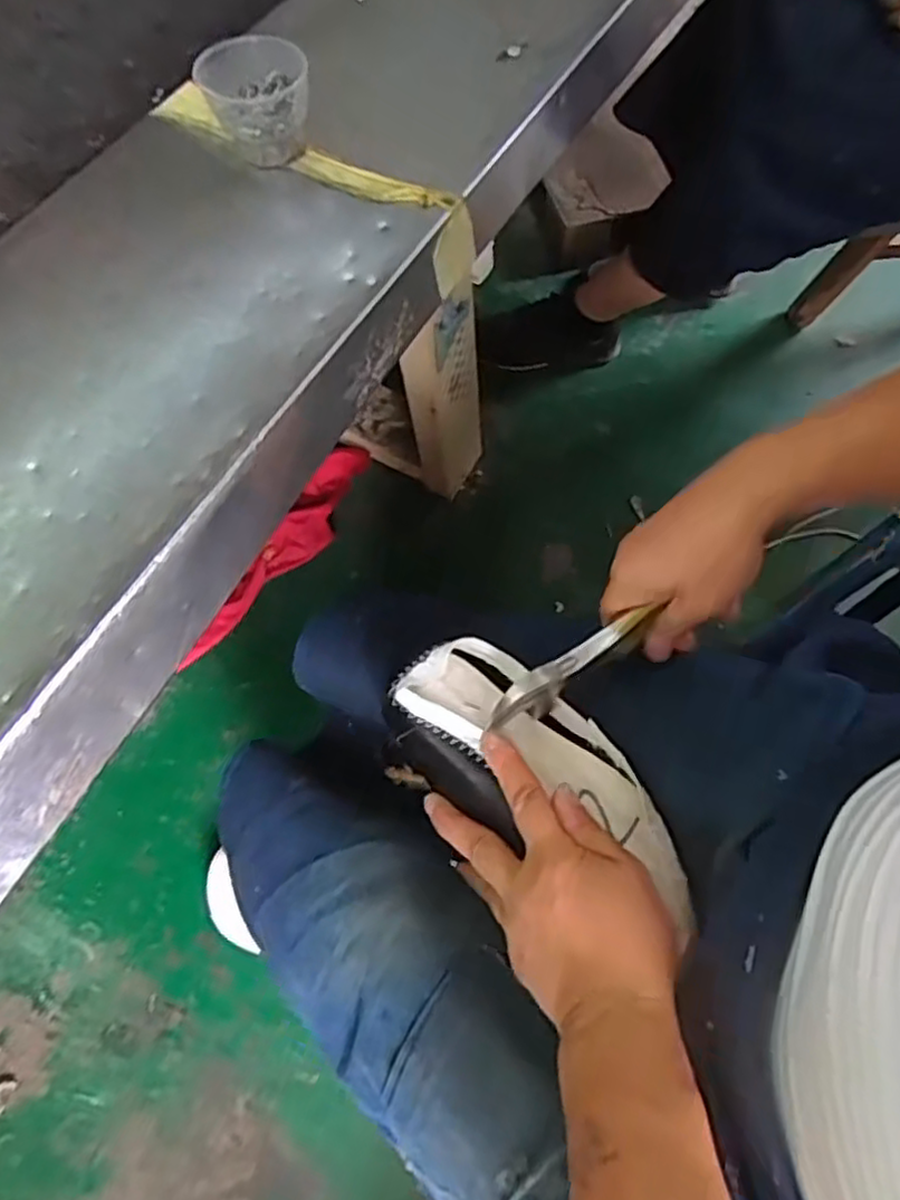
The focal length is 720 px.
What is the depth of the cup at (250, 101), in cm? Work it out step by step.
Endpoints: (261, 34), (261, 168)
Real size ≈ 8.1 cm
Size in the image = 168 - 34 = 134 px
Distance = focal length * real size / size in the image = 720 * 8.1 / 134 = 43.5 cm
